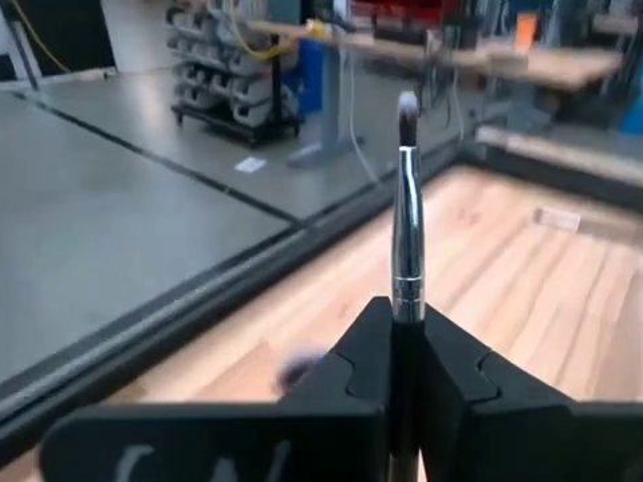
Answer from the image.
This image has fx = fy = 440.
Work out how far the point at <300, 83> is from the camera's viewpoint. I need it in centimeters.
The depth is 317 cm.
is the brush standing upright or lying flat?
it's upright, with its bristles pointing up.
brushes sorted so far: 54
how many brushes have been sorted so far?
54 brushes
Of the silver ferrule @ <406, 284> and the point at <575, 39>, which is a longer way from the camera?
My answer is the point at <575, 39>.
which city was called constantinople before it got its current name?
istanbul, in turkey, was formerly called constantinople.
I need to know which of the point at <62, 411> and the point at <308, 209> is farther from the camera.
My answer is the point at <308, 209>.
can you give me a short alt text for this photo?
a small brush held in a robot gripper above a wooden surface, with a blurry workshop behind it.
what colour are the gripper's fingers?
black
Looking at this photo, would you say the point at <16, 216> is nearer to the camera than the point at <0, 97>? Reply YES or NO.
YES.
